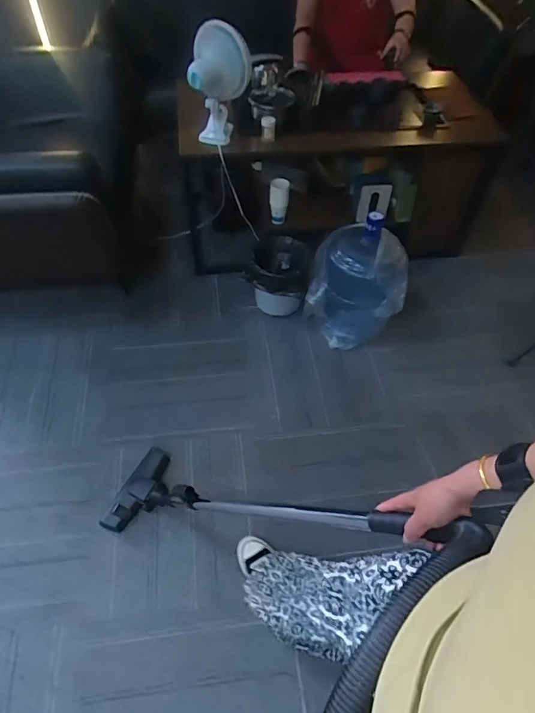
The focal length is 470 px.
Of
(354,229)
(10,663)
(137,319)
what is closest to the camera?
(10,663)

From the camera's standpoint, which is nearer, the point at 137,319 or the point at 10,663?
the point at 10,663

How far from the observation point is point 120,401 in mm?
1578

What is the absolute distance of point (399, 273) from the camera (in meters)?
1.592

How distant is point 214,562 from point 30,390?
889 millimetres

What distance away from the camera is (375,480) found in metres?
1.477

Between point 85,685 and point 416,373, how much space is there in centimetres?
139.0

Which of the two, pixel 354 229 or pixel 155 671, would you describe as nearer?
pixel 155 671

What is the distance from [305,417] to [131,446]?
0.581m

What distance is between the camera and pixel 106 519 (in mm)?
1335

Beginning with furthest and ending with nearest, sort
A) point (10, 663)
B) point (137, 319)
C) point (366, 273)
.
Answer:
1. point (137, 319)
2. point (366, 273)
3. point (10, 663)

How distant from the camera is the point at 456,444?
5.214ft

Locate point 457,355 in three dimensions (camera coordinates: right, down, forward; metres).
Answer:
(0.736, -0.006, 1.804)

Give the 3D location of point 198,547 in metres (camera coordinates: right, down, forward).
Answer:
(-0.195, 0.545, 1.326)

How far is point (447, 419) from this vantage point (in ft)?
5.454

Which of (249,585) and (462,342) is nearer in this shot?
(249,585)

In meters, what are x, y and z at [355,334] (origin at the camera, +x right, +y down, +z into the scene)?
(0.327, -0.084, 1.735)

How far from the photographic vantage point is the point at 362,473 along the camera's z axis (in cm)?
149.2

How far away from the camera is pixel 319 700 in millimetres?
1112

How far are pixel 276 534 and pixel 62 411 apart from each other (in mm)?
880

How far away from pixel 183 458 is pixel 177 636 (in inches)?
18.96

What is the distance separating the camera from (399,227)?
2.072 meters

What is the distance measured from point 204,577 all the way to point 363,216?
1488mm
